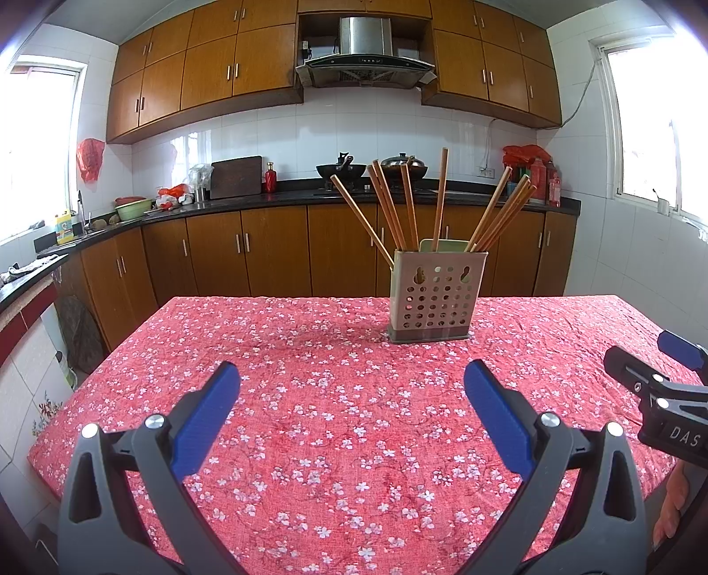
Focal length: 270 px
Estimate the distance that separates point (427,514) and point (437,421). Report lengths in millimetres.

about 110 millimetres

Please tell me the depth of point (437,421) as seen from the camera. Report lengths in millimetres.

about 254 millimetres

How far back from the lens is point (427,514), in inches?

about 6.2 inches

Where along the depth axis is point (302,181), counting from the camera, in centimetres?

about 184.0 centimetres

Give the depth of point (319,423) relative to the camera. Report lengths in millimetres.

about 258 millimetres

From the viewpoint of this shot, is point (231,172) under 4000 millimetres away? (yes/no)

yes

